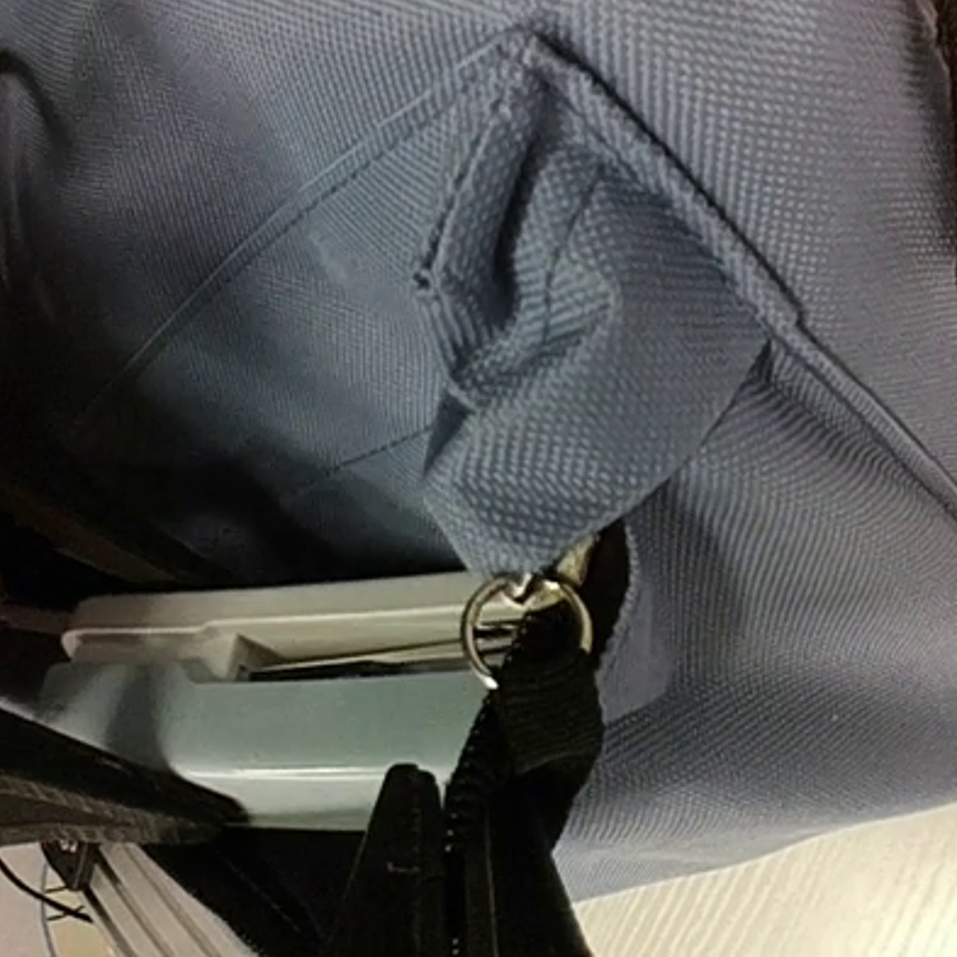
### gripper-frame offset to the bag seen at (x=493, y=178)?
left: 1 mm; up: 70 mm; forward: 16 mm

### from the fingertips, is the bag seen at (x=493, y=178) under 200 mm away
yes

